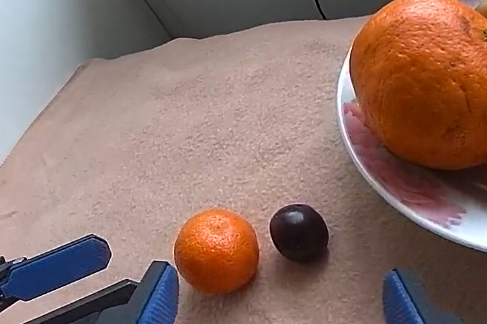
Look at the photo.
Which is bigger in real life, the large orange at (440, 83) or the dark round fruit at (298, 229)? Answer: The large orange.
vertically in the picture, does the tiny orange fruit at (215, 250) go down or up to reach the large orange at (440, 83)? Answer: Up.
To put the large orange at (440, 83) at the dark round fruit at (298, 229), which way in the frame must it move? Answer with up or down. Answer: Down.
Direction check: does moving the tiny orange fruit at (215, 250) to the large orange at (440, 83) mean going left or right in the image? Answer: Right.
With an aperture of 0.9 inches, is the gripper wide enough for the tiny orange fruit at (215, 250)? Answer: No.
in the image, relative to the dark round fruit at (298, 229), is the tiny orange fruit at (215, 250) left or right? Answer: Left.
